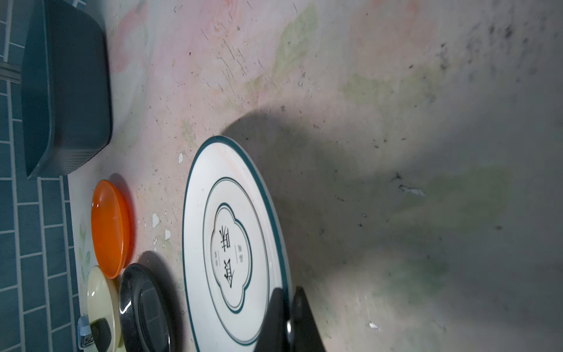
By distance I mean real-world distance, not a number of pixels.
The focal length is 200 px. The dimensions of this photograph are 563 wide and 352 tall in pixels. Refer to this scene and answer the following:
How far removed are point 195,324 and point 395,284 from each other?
18.6cm

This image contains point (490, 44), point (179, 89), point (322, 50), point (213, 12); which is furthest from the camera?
point (179, 89)

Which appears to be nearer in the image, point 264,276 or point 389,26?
point 389,26

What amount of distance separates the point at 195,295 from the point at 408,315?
7.39 inches

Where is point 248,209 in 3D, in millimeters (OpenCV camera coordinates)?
(-30, 19, 157)

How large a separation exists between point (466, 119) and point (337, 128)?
0.205ft

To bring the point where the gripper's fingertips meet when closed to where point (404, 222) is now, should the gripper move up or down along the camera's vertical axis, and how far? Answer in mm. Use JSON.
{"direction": "up", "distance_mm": 31}

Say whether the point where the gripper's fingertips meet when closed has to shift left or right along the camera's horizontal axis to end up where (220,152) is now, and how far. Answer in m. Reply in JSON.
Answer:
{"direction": "left", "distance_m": 0.052}

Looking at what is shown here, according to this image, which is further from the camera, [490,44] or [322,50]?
[322,50]

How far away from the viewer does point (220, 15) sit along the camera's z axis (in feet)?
0.615

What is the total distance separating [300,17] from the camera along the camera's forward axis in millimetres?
141

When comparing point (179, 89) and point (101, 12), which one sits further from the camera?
point (101, 12)

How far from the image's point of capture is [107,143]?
0.365 meters

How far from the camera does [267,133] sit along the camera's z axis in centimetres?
15.9

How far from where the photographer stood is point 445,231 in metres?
0.099

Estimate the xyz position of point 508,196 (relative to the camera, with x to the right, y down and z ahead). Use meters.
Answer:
(0.098, 0.005, 0.087)

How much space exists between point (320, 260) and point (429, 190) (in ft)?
0.250

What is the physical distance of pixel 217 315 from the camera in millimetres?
182

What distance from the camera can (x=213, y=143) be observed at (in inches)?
6.23

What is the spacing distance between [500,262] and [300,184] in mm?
107

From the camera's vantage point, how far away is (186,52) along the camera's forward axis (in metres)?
0.219

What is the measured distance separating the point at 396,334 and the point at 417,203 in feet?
0.233

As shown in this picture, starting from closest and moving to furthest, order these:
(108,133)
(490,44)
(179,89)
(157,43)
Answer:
(490,44)
(179,89)
(157,43)
(108,133)

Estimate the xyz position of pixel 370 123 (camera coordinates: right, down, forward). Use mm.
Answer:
(50, -34, 117)

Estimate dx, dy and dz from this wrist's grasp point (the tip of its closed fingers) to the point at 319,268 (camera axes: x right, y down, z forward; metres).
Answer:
(0.024, 0.004, 0.043)

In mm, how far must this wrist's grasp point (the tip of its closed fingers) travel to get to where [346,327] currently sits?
63

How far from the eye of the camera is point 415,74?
0.344ft
